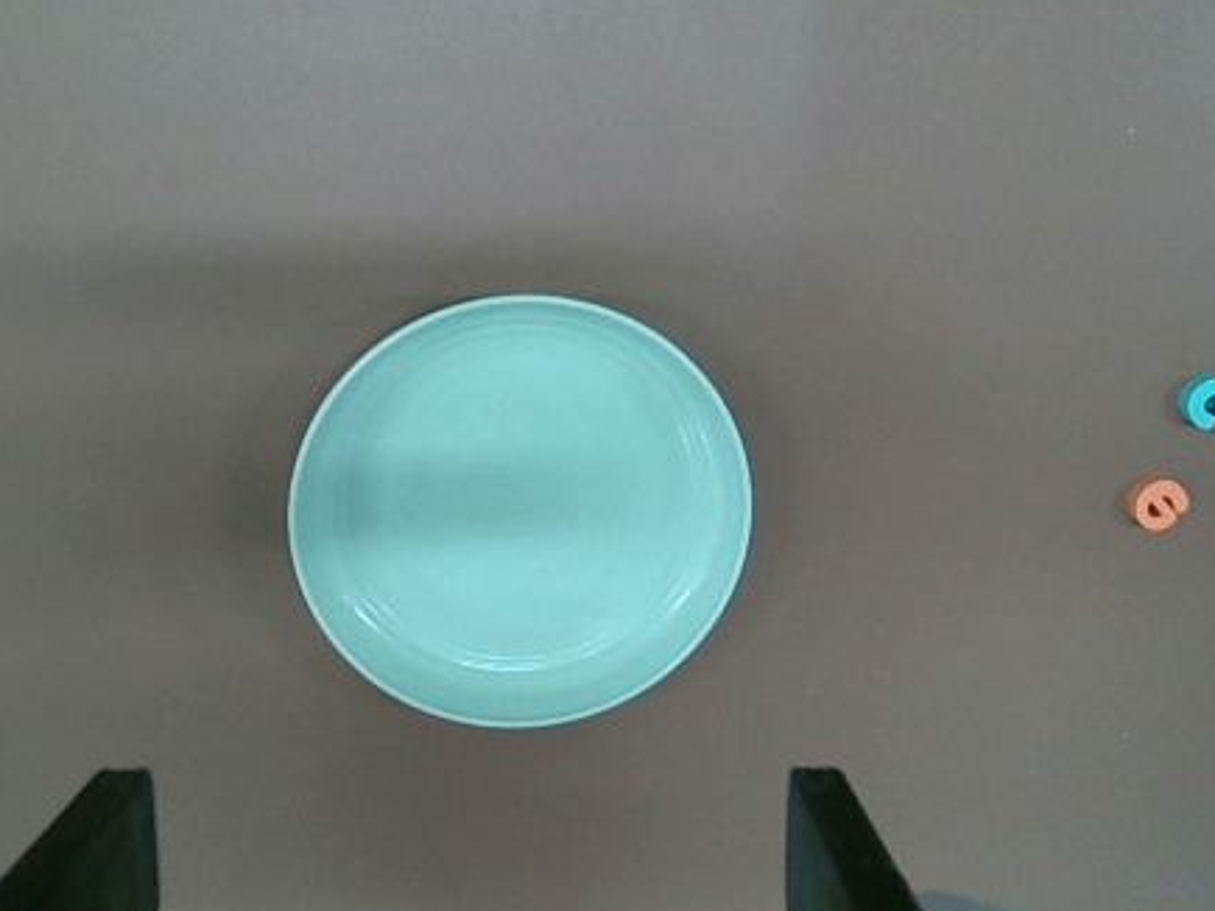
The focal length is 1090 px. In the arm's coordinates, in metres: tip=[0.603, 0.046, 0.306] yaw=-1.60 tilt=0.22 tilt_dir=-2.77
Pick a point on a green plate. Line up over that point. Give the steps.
Green plate: at (520, 512)
Going straight down, the gripper lands at: (453, 330)
Error right in the image: about 0.026 m
Error up in the image: about -0.084 m
Image right, in the arm's axes = (cos(yaw), sin(yaw)) = (cos(-1.60), sin(-1.60)) = (-0.029, -1.000)
Image up, in the arm's axes = (-sin(yaw), cos(yaw)) = (1.000, -0.029)
Move = error right * image right + error up * image up = 0.026 * (-0.029, -1.000) + (-0.084) * (1.000, -0.029) = (-0.085, -0.024) m
Target = tip + move = (0.603, 0.046) + (-0.085, -0.024) = (0.518, 0.022) m
Length of the move = sqrt((-0.085)^2 + (-0.024)^2) = 0.088 m
Lined up to begin with (within 0.02 m)? 0.088 >= 0.02, so no
